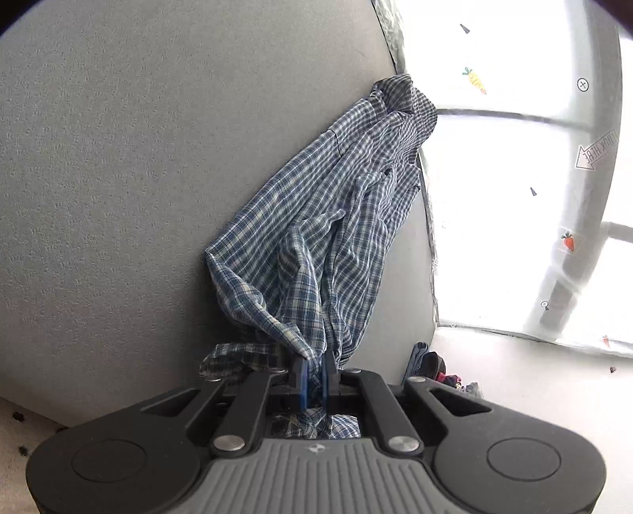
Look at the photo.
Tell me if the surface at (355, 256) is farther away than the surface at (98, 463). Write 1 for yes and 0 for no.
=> 1
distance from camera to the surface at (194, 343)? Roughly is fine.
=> Approximately 8 in.
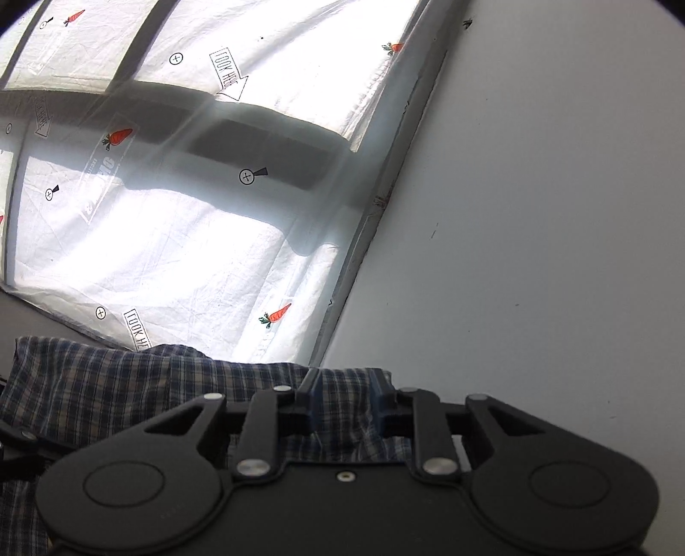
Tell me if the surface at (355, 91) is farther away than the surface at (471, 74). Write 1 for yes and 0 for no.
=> 1
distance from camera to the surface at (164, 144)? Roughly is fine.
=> Approximately 18 in.
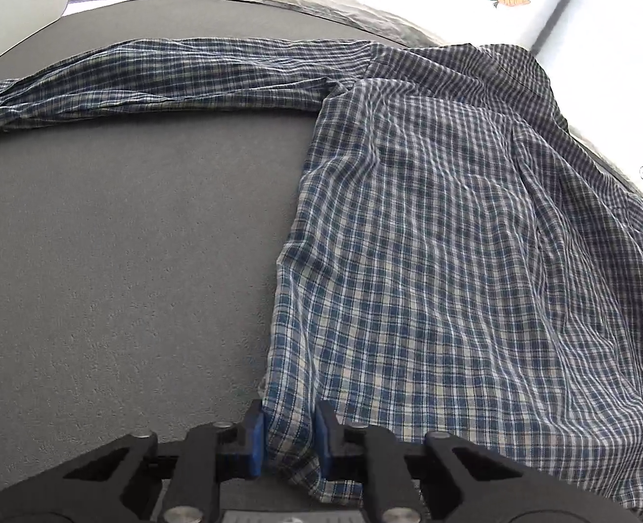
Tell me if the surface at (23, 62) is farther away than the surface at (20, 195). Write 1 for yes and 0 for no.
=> 1
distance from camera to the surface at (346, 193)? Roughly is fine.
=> Approximately 10 in.
